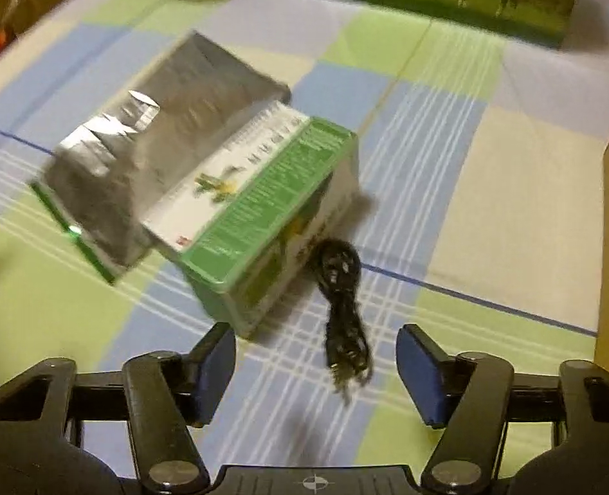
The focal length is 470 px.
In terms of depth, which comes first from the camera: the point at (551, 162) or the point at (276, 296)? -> Measured from the camera, the closer of the point at (551, 162) and the point at (276, 296) is the point at (276, 296).
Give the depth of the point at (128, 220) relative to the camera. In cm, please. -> The point at (128, 220) appears at a camera distance of 27.3 centimetres.
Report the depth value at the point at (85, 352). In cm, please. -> The depth of the point at (85, 352) is 24.7 centimetres.
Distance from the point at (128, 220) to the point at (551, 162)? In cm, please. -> The real-world distance between the point at (551, 162) and the point at (128, 220) is approximately 28.5 centimetres.
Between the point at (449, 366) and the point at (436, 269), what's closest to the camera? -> Measured from the camera, the closer of the point at (449, 366) and the point at (436, 269) is the point at (449, 366).
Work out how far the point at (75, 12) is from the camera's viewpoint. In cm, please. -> Seen from the camera, the point at (75, 12) lies at a depth of 47.3 centimetres.
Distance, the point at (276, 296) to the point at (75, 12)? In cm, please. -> The segment joining the point at (276, 296) and the point at (75, 12) has a length of 44.9 centimetres.
